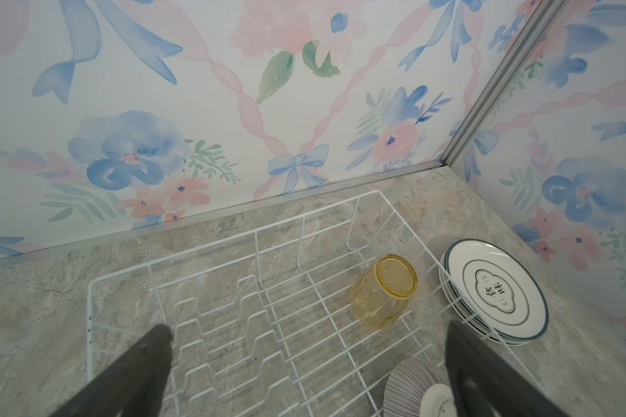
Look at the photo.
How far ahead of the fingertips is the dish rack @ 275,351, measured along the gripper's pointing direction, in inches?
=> Roughly 7.5 inches
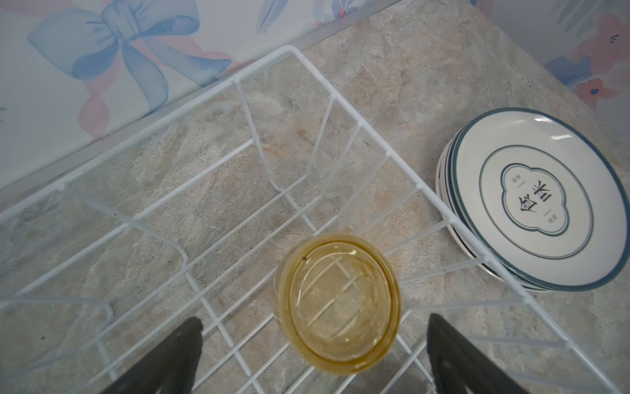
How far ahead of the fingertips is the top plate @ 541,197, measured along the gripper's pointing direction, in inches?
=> Roughly 5.7 inches
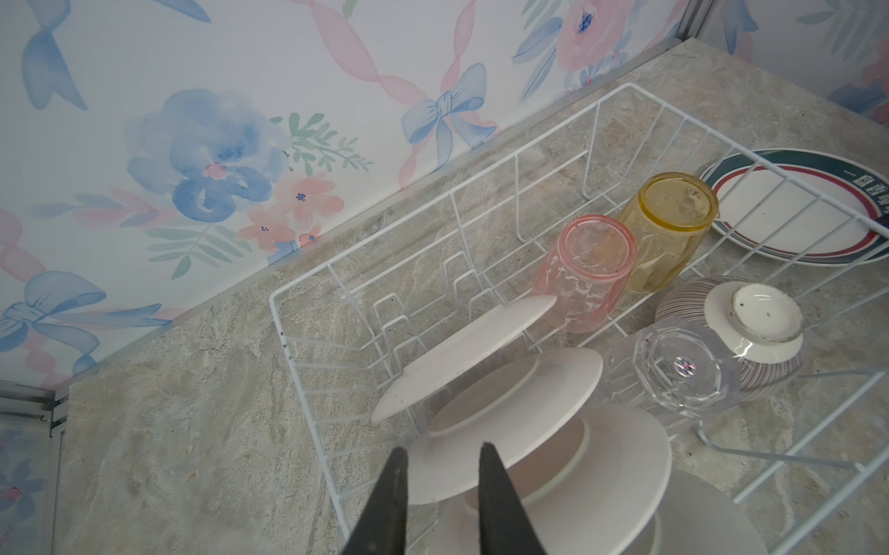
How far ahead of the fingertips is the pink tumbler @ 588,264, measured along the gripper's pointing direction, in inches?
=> Roughly 7.3 inches
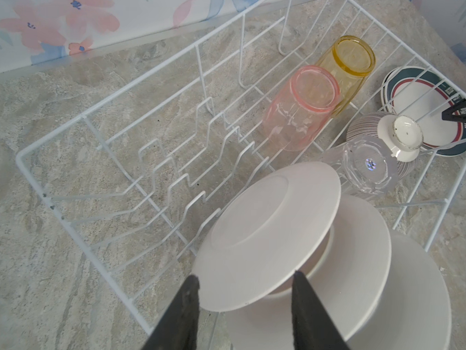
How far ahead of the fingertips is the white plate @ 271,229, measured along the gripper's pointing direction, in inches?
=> Roughly 3.2 inches
